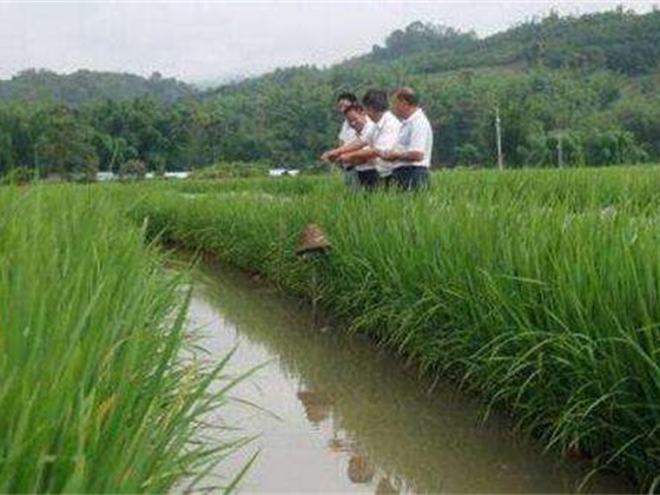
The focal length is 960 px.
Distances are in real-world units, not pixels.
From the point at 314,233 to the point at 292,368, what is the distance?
1300mm

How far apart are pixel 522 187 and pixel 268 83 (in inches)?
2686

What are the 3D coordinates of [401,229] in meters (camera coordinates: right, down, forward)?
(0.34, -0.09, 4.48)

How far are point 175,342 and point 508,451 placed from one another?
129 centimetres

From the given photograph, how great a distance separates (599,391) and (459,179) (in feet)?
23.7

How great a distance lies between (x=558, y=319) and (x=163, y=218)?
9.50 m

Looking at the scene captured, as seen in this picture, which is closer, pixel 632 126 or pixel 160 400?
pixel 160 400

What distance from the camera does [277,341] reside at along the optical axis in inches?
190

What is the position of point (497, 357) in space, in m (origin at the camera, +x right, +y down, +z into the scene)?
(0.52, 0.34, 2.93)

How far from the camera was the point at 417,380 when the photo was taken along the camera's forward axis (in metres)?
3.81

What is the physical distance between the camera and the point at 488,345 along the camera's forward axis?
123 inches

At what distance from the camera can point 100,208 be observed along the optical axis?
4.73m

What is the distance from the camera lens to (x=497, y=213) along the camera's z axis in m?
4.02

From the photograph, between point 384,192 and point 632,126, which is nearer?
point 384,192

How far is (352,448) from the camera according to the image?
3.00m

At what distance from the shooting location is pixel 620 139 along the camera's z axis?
3209cm

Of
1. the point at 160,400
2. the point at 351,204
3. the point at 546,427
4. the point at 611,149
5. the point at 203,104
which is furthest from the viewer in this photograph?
the point at 203,104

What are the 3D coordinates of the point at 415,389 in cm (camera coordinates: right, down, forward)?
(33, 55, 367)

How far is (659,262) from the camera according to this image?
8.51ft

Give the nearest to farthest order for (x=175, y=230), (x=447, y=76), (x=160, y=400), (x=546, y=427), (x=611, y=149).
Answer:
(x=160, y=400), (x=546, y=427), (x=175, y=230), (x=611, y=149), (x=447, y=76)

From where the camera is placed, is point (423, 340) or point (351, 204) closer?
point (423, 340)

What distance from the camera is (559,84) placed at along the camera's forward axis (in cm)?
5634

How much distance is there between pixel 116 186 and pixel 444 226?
14.6ft
